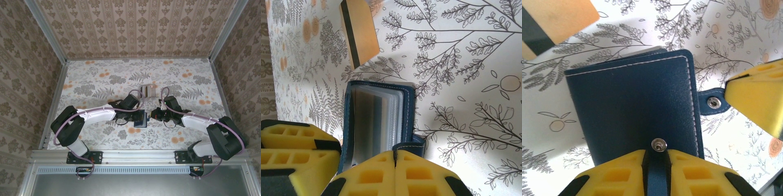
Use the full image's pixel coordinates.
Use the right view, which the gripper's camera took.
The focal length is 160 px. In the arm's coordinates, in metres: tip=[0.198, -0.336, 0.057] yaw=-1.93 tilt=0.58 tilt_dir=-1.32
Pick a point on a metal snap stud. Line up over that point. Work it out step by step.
Metal snap stud: at (659, 144)
Where the gripper would land: (655, 155)
Error right in the image: about 0.002 m
Error up in the image: about 0.006 m
Image right, in the arm's axes = (cos(yaw), sin(yaw)) = (cos(-1.93), sin(-1.93)) = (-0.352, -0.936)
Image up, in the arm's axes = (-sin(yaw), cos(yaw)) = (0.936, -0.352)
Move = error right * image right + error up * image up = 0.002 * (-0.352, -0.936) + 0.006 * (0.936, -0.352) = (0.005, -0.004) m
Target = tip + move = (0.198, -0.336) + (0.005, -0.004) = (0.203, -0.340) m
Length of the move = sqrt(0.005^2 + (-0.004)^2) = 0.006 m
Already lined up (within 0.02 m)? 0.006 < 0.02, so yes
